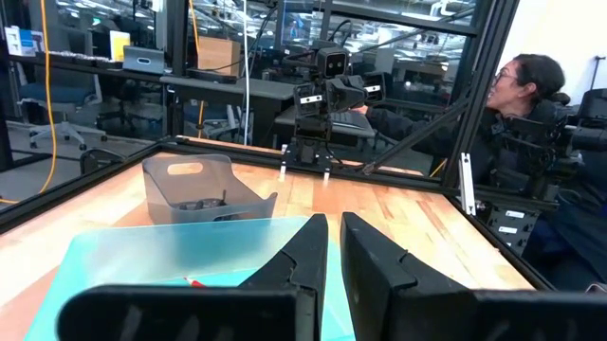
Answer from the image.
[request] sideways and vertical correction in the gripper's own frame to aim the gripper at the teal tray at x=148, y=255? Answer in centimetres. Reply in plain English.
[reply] In the tool frame, pointing the fingers straight at the teal tray at x=148, y=255 calls for a shift of 17.8 centimeters to the left and 13.6 centimeters down.
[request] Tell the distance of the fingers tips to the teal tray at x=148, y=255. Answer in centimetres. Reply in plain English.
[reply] The straight-line distance between the gripper tips and the teal tray is 28.5 centimeters.
